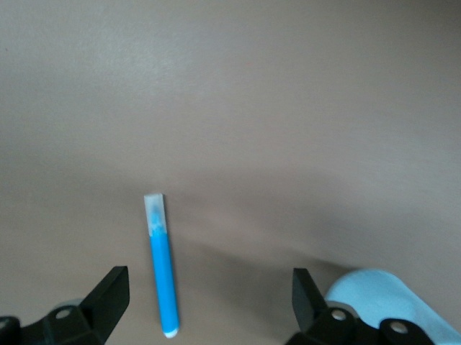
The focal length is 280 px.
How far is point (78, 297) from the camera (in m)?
0.260
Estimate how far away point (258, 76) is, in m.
0.230
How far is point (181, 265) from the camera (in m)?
0.254
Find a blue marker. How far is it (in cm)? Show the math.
Location: (161, 277)
Edges: (153, 267), (172, 264)
Span in pixels = sqrt((172 - 153)^2 + (267 - 264)^2) = 19 px
Real span: about 1.6 cm
Depth = focal length * real span / span in pixels = 280 * 1.6 / 19 = 23.6 cm
